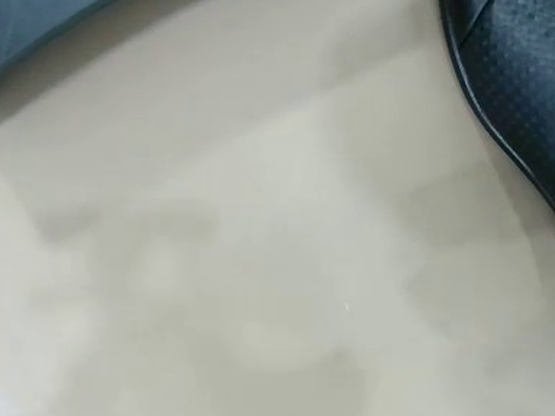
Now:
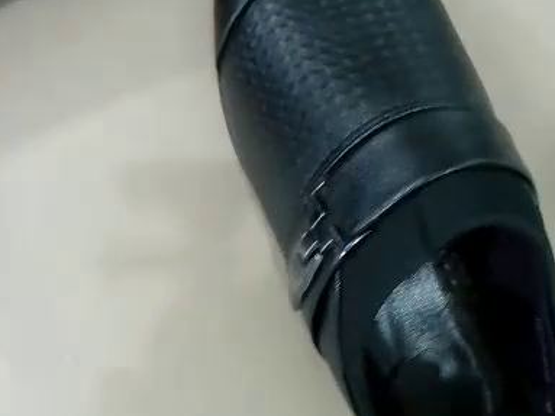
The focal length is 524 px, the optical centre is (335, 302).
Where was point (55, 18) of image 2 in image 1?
[285, 4]
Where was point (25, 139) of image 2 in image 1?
[279, 113]
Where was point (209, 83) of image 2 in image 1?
[435, 58]
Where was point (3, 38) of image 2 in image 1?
[231, 22]
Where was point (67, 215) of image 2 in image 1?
[334, 177]
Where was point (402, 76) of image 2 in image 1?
out of view
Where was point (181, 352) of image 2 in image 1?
[445, 280]
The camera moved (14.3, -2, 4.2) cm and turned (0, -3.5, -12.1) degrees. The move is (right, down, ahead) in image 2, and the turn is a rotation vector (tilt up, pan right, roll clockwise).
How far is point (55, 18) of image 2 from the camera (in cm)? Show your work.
Same point in image 1: (285, 4)
Lens distortion: too large to triangulate
Depth ≈ 18.3 cm
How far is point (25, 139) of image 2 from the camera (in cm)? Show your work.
Same point in image 1: (279, 113)
Lens distortion: too large to triangulate
Depth ≈ 19.4 cm
